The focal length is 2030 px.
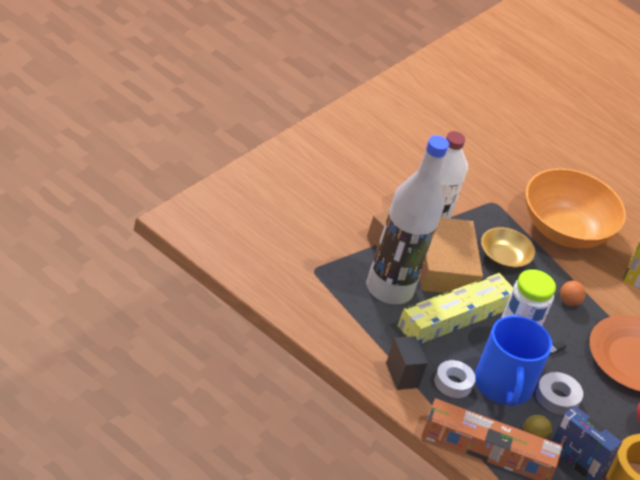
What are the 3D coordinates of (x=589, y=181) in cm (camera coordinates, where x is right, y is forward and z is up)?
(44.8, 337.2, 9.7)

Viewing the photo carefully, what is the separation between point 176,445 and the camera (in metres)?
4.060

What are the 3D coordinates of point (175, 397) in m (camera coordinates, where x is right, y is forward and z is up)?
(-0.296, 4.152, -0.322)

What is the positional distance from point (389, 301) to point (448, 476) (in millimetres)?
325

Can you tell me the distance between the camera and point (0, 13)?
4932mm

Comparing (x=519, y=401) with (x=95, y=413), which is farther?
(x=95, y=413)

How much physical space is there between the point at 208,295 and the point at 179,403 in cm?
32.7

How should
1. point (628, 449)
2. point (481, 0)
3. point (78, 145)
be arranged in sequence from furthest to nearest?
point (481, 0)
point (78, 145)
point (628, 449)

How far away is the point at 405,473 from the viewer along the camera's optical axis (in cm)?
413.7

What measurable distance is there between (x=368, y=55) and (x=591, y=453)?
235.4 centimetres

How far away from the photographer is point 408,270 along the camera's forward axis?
10.107ft

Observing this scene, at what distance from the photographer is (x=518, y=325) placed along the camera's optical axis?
3034 mm

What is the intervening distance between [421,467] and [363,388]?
3.959ft

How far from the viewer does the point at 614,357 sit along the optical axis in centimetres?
314.2

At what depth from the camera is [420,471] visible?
163.36 inches

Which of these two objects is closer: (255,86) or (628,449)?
(628,449)

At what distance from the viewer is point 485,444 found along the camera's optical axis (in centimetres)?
291.1
